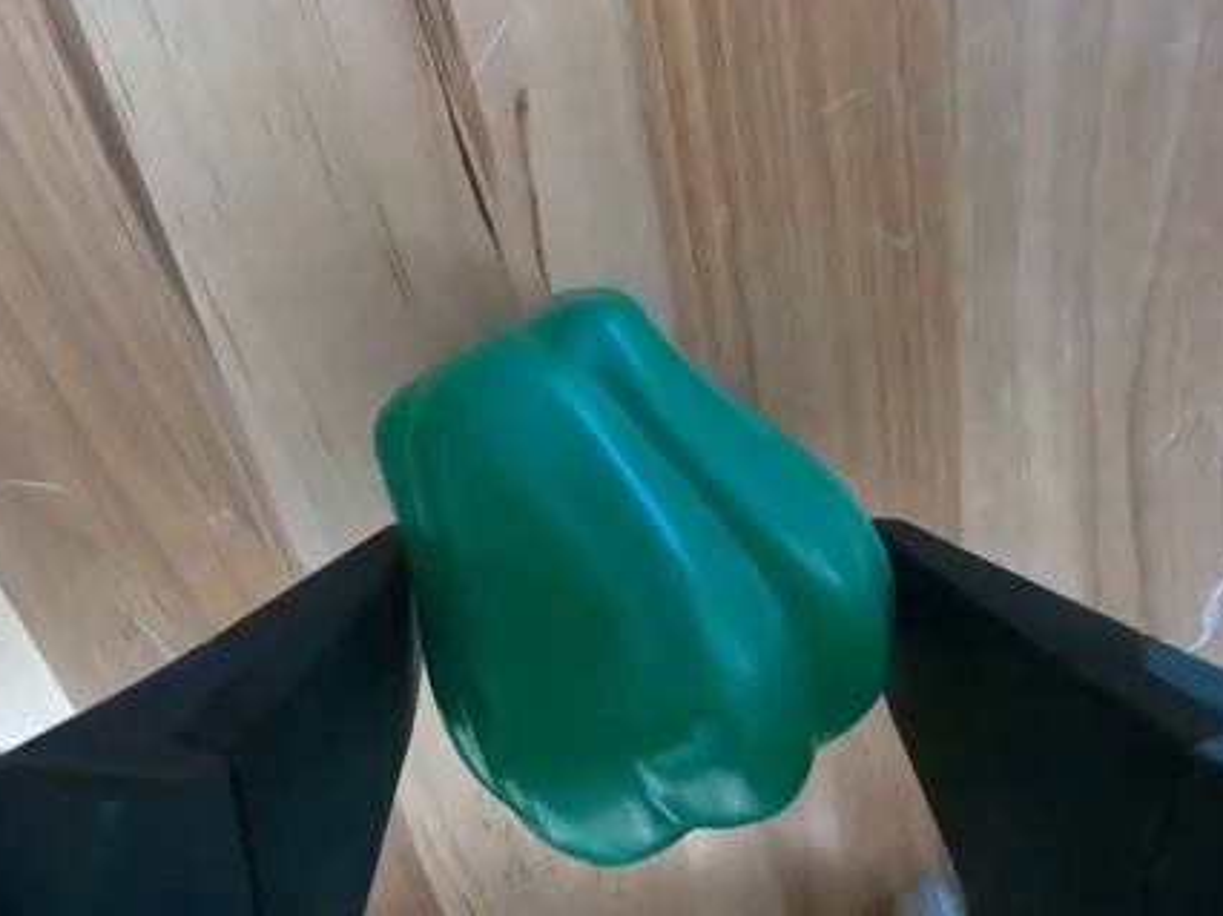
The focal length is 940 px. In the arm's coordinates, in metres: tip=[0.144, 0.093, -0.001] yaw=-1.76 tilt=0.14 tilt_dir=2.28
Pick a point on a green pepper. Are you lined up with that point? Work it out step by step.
Green pepper: at (650, 567)
Going straight down, the gripper lands at: (660, 561)
Offset right in the picture ≈ -0.002 m
Offset up in the picture ≈ 0.015 m
Picture right, in the arm's axes = (cos(yaw), sin(yaw)) = (cos(-1.76), sin(-1.76)) = (-0.188, -0.982)
Picture up, in the arm's axes = (-sin(yaw), cos(yaw)) = (0.982, -0.188)
Move = offset right * picture right + offset up * picture up = -0.002 * (-0.188, -0.982) + 0.015 * (0.982, -0.188) = (0.015, -0.001) m
Target = tip + move = (0.144, 0.093) + (0.015, -0.001) = (0.159, 0.092) m
Length of the move = sqrt(0.015^2 + (-0.001)^2) = 0.015 m
Lined up (within 0.02 m)? 0.015 < 0.02, so yes
